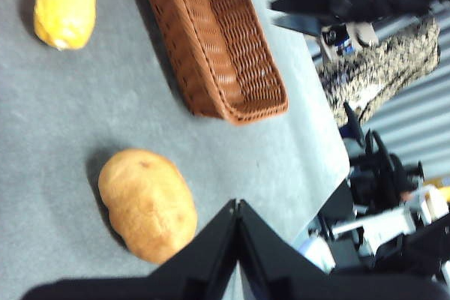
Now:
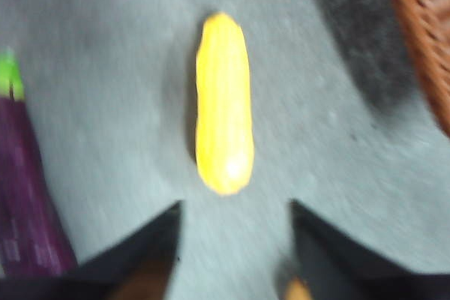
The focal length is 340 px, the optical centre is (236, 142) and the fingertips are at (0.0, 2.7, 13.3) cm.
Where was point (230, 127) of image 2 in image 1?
out of view
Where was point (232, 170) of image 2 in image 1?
[76, 20]
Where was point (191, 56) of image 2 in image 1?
out of view
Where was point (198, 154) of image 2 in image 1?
out of view
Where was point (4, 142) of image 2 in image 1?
out of view
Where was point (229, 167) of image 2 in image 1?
[74, 16]
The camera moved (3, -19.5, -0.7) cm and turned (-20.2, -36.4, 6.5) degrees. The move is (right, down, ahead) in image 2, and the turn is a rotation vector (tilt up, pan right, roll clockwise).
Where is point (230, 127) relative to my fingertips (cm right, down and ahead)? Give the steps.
Match in image 1: out of view, so can't triangulate
Depth by eye ≈ 24.1 cm
Right of the camera = (x - centre x) × depth / focal length = (230 - 236) × 24.1 / 340 = -0.4 cm
Down from the camera = (y - centre y) × depth / focal length = (127 - 142) × 24.1 / 340 = -1.1 cm
Offset = (right, down, depth) - fingertips = (-0.4, -1.1, 24.1) - (0.0, 2.7, 13.3) = (-0.4, -3.8, 10.8) cm
Between the fingers? no
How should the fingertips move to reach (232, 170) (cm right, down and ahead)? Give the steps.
Match in image 1: (76, 20)
Lens distortion: small
Without the rotation = (76, 20) rotated by (20.2, 36.4, -6.5) degrees = (276, -112)
Shift in y = -112 - 170 = -282 px
Pixels from centre = -112 - 142 = -254 px
Depth = (focal length × move down - pixels from centre × move ahead) / shift = (340 × (-19.5) - (-254) × (-0.7)) / (-282) = (-6630 - 177.8) / (-282) = -6807.8 / (-282) = 24.1 cm
Right of the camera = (x - centre x) × depth / focal length = (232 - 236) × 24.1 / 340 = -0.3 cm
Down from the camera = (y - centre y) × depth / focal length = (170 - 142) × 24.1 / 340 = 2.0 cm
Offset = (right, down, depth) - fingertips = (-0.3, 2.0, 24.1) - (0.0, 2.7, 13.3) = (-0.3, -0.7, 10.8) cm
Between the fingers? no
